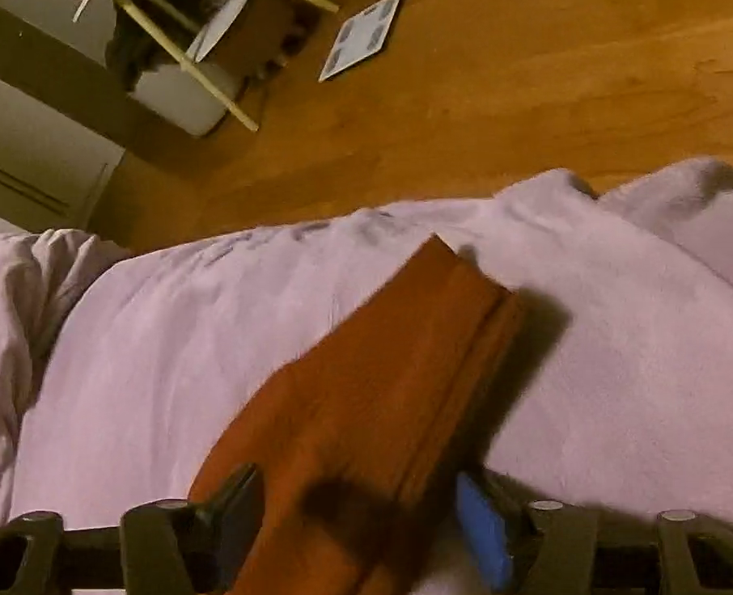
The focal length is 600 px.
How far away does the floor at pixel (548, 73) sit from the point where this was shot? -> 39.0 in.
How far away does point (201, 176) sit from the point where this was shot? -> 80.3 in.
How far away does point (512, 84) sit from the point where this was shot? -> 41.3 in.
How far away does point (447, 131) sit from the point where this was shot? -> 44.8 in.
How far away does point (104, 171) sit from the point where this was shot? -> 127.6 in.
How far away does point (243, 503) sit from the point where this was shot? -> 4.3 in.
